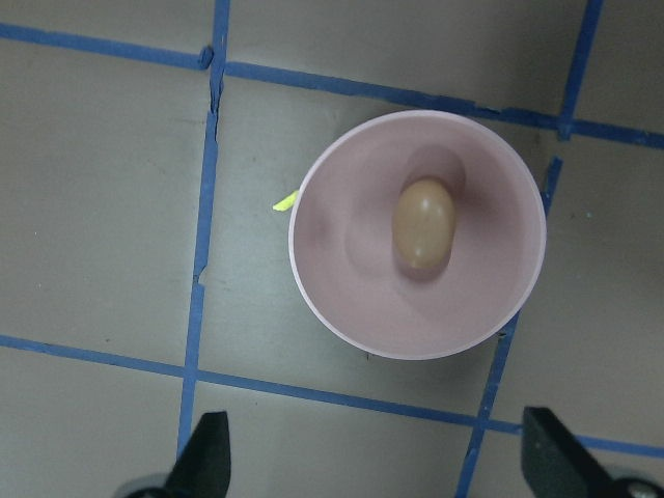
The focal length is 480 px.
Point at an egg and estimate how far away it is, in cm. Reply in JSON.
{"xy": [425, 213], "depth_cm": 31.1}
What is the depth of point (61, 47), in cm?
32.5
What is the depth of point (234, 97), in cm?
32.9
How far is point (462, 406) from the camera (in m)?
0.387
